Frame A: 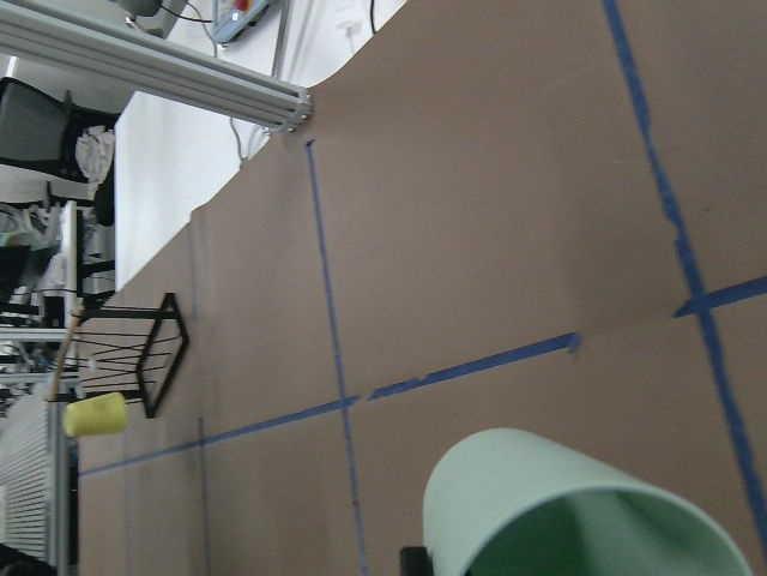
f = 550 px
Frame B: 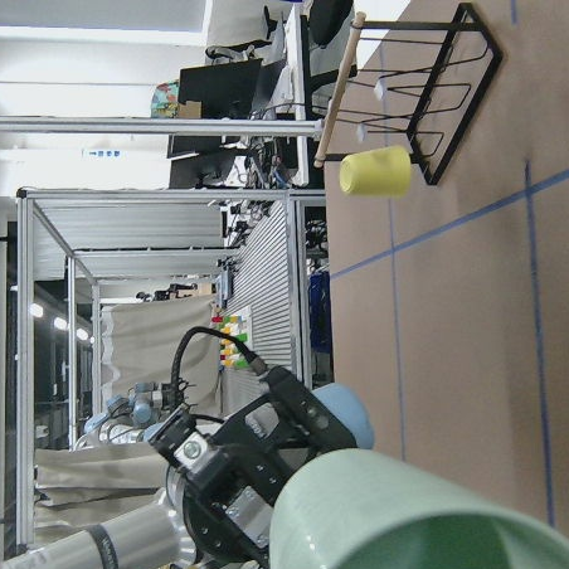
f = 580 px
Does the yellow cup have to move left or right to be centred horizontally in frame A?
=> right
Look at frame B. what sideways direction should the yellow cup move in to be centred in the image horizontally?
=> left
